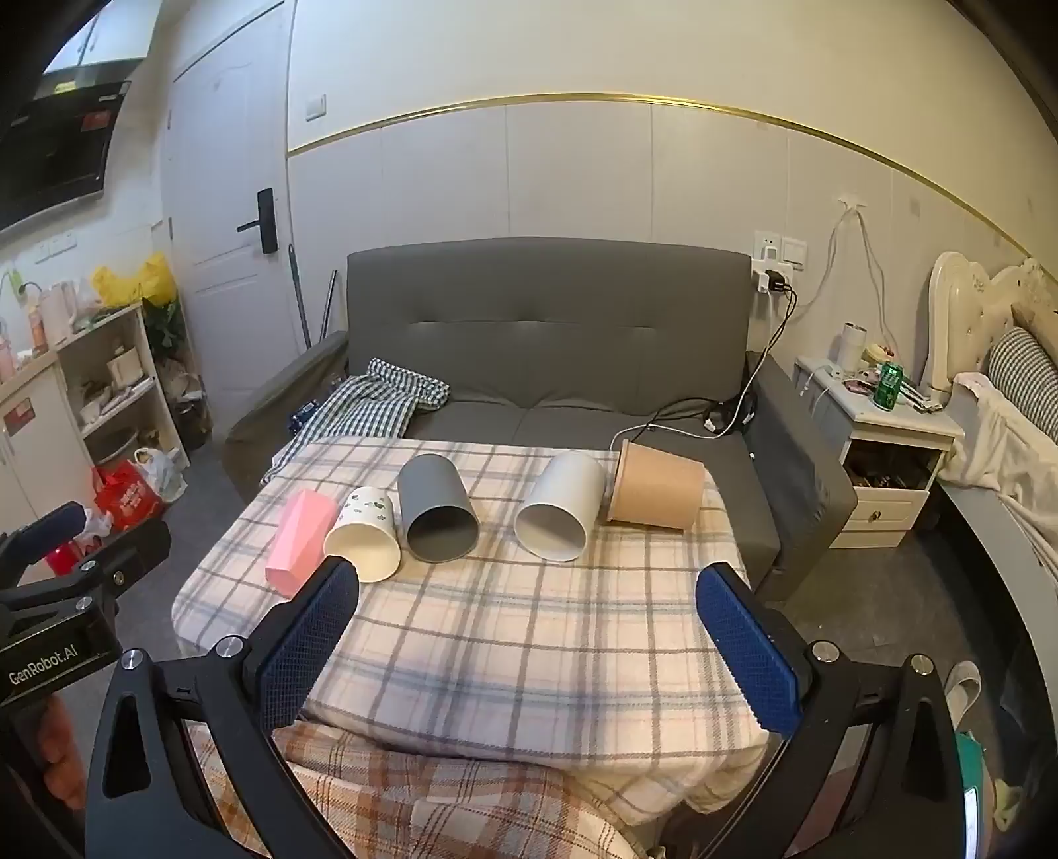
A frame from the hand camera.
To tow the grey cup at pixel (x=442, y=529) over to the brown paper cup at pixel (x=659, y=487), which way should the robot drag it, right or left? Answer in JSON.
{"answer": "right"}
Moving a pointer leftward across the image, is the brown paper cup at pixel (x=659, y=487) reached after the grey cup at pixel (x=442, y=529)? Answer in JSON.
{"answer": "no"}
